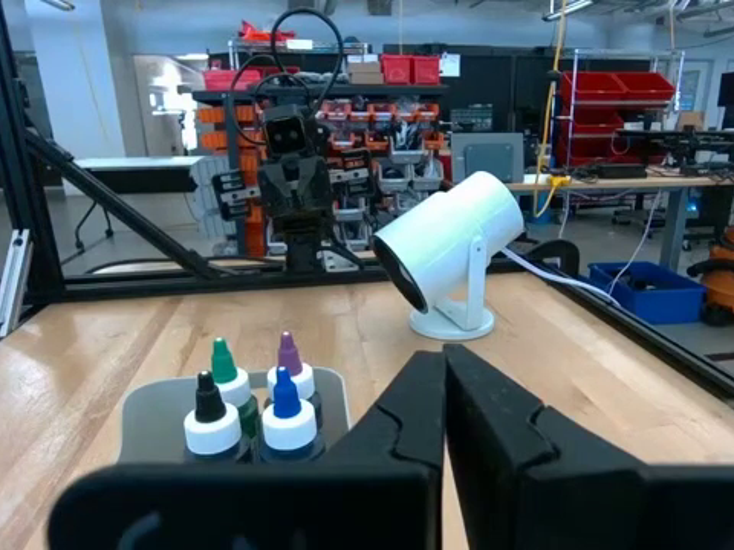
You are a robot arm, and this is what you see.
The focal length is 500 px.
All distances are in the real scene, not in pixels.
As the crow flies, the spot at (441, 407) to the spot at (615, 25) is 5.52 m.
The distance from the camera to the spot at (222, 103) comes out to 2.47 m.
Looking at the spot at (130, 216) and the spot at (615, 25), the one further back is the spot at (615, 25).
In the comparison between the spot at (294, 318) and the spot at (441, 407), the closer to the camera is the spot at (441, 407).
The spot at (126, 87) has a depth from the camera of 4.70 m.
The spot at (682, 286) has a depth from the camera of 2.45 m.
